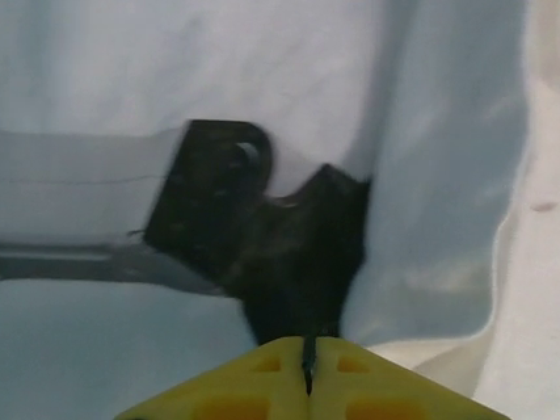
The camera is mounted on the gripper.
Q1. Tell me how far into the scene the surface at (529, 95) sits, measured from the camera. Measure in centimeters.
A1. Depth: 12.2 centimeters.

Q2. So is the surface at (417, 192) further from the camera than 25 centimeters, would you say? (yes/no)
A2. No.

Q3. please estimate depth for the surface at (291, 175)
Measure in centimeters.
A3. Its depth is about 13.6 centimeters.

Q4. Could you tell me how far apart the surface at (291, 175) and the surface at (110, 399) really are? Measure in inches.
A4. The distance is about 2.8 inches.

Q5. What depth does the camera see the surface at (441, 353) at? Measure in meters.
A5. I'd estimate 0.126 meters.

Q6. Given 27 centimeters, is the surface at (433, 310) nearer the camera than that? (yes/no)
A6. Yes.

